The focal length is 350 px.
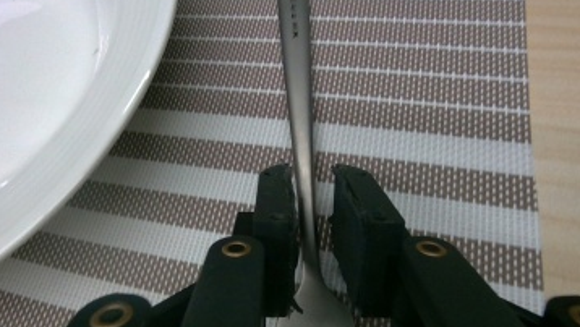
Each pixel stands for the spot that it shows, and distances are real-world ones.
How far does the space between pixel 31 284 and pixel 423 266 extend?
131 millimetres

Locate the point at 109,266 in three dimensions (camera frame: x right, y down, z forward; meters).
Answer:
(-0.063, 0.036, 0.119)

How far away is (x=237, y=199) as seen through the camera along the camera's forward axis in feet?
0.40

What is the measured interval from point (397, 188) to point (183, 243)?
74 mm

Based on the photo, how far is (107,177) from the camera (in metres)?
0.13

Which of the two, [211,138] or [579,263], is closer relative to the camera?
[579,263]

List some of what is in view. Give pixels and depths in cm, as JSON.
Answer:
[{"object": "fork", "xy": [300, 97], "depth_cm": 12.8}]

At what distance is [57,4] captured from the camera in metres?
0.17

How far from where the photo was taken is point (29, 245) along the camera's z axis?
12.7 centimetres

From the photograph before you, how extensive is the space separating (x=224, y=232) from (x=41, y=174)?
58mm

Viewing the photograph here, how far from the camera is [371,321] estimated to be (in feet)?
0.27

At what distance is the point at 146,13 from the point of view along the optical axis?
118 millimetres

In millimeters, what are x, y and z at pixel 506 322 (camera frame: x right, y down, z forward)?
(31, 23, 51)

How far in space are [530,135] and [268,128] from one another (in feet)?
0.29

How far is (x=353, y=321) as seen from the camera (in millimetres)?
84

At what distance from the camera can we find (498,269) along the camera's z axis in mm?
102

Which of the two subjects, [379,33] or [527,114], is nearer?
[527,114]

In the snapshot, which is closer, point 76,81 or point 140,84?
point 140,84
